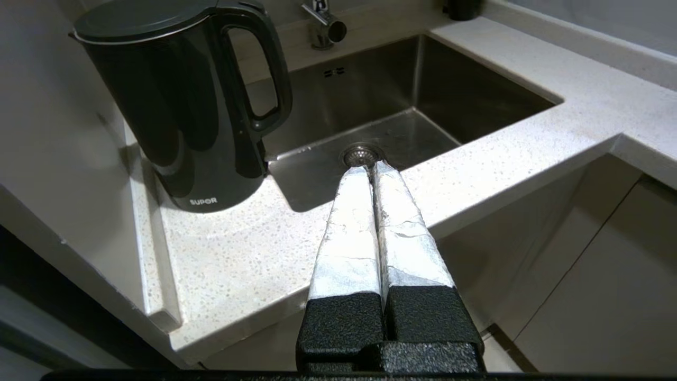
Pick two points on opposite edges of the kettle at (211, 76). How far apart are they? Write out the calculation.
Physical size ≈ 18.6 cm
Edges: (130, 127), (277, 37)
Size in pixels = √((277 - 130)² + (127 - 37)²) = 172 px
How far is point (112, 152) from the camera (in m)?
0.428
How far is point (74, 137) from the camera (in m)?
0.333
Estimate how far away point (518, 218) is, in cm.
56.3
